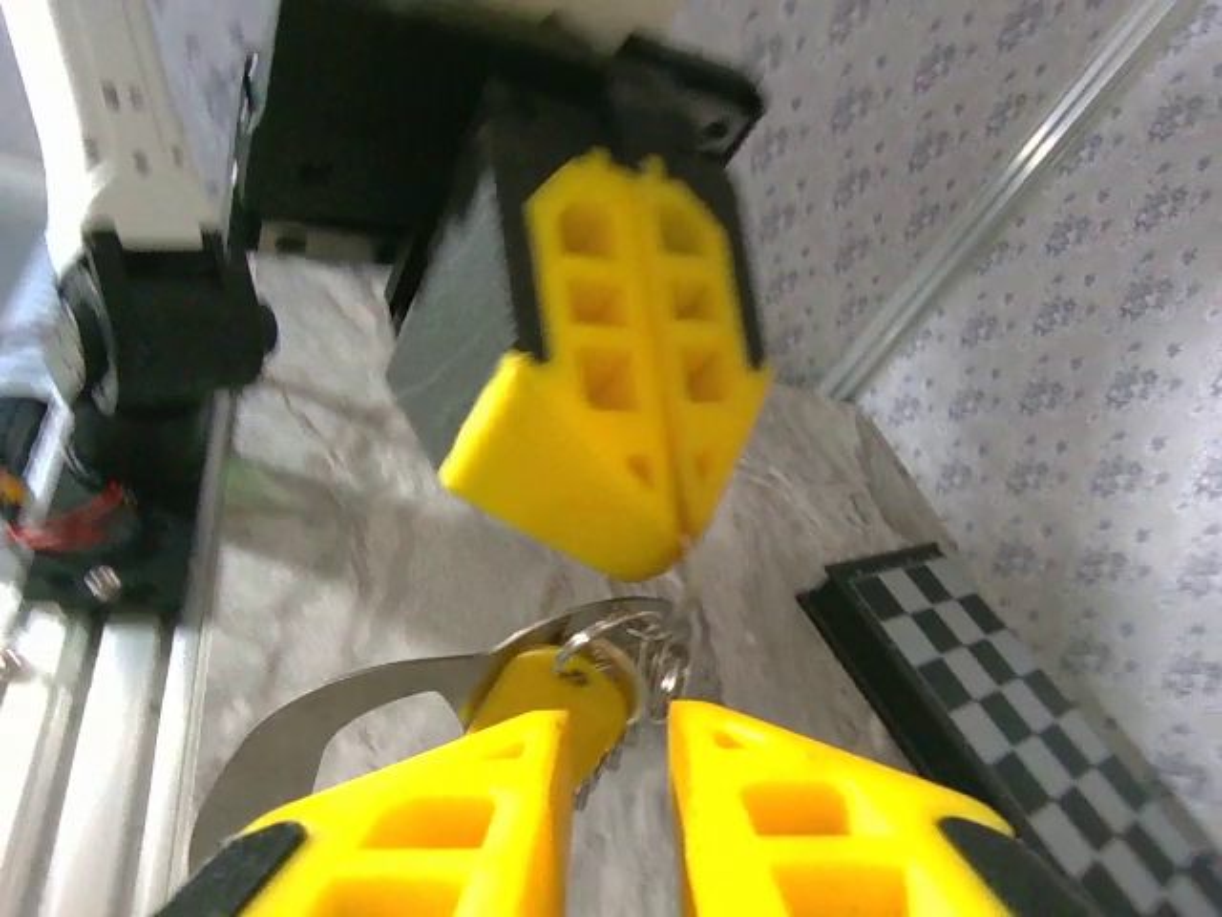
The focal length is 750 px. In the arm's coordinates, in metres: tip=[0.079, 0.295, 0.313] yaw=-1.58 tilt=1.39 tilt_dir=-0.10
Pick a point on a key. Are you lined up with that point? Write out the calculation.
Key: at (556, 690)
Spot straight below the gripper: below the picture
Gap right in the picture ≈ -0.001 m
Gap up in the picture ≈ 0.021 m
Picture right, in the arm's axes = (cos(yaw), sin(yaw)) = (cos(-1.58), sin(-1.58)) = (-0.009, -1.000)
Picture up, in the arm's axes = (-sin(yaw), cos(yaw)) = (1.000, -0.009)
Move = gap right × picture right + gap up × picture up = -0.001 × (-0.009, -1.000) + 0.021 × (1.000, -0.009) = (0.021, 0.001) m
Target = tip + move = (0.079, 0.295) + (0.021, 0.001) = (0.100, 0.296) m
Length of the move = √(0.021² + 0.001²) = 0.021 m
Lined up (within 0.02 m)? 0.021 ≥ 0.02, so no
